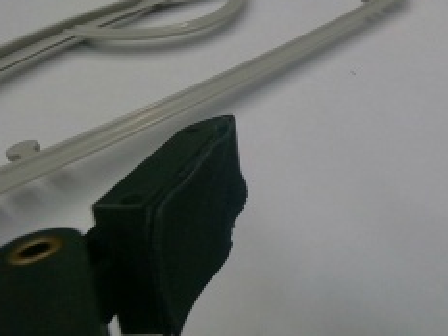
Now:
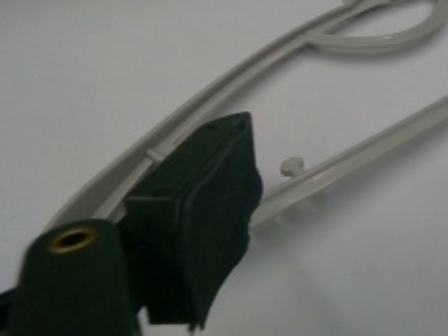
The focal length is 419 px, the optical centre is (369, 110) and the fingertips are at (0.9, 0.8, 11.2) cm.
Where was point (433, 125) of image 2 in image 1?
[214, 103]
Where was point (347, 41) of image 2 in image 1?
[124, 32]
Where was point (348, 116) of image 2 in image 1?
[117, 102]
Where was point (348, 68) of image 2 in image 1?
[125, 59]
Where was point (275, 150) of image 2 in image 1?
[6, 138]
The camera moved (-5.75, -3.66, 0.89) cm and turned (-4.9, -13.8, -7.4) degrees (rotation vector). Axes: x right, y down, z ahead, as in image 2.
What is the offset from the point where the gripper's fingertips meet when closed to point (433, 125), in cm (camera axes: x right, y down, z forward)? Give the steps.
In image 1: (214, 103)
Lens distortion: small
Without the rotation = (214, 103) rotated by (4.9, 13.8, 7.4) degrees = (325, 56)
Disparity in x = 325 - 433 = -108 px
Pixels from centre = 325 - 369 = -44 px
Depth = (focal length · move right - pixels from centre · move ahead) / disparity = (419 · (-5.75) - (-44) · 0.89) / (-108) = (-2409.25 - (-39.16)) / (-108) = -2370.09 / (-108) = 21.9 cm
Right of the camera = (x - centre x) · depth / focal length = (433 - 369) · 21.9 / 419 = 3.3 cm
Down from the camera = (y - centre y) · depth / focal length = (125 - 110) · 21.9 / 419 = 0.8 cm
Offset = (right, down, depth) - fingertips = (3.3, 0.8, 21.9) - (0.9, 0.8, 11.2) = (2.4, 0.0, 10.7) cm
Is that point where the fingertips would close? no
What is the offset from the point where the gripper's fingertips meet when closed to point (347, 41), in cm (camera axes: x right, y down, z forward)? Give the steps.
In image 1: (124, 32)
Lens distortion: small
Without the rotation = (124, 32) rotated by (4.9, 13.8, 7.4) degrees = (254, -19)
Disparity in x = 254 - 347 = -93 px
Pixels from centre = 254 - 369 = -115 px
Depth = (focal length · move right - pixels from centre · move ahead) / disparity = (419 · (-5.75) - (-115) · 0.89) / (-93) = (-2409.25 - (-102.35)) / (-93) = -2306.9 / (-93) = 24.8 cm
Right of the camera = (x - centre x) · depth / focal length = (347 - 369) · 24.8 / 419 = -1.3 cm
Down from the camera = (y - centre y) · depth / focal length = (41 - 110) · 24.8 / 419 = -4.1 cm
Offset = (right, down, depth) - fingertips = (-1.3, -4.1, 24.8) - (0.9, 0.8, 11.2) = (-2.2, -4.9, 13.6) cm
Is that point where the fingertips would close? no
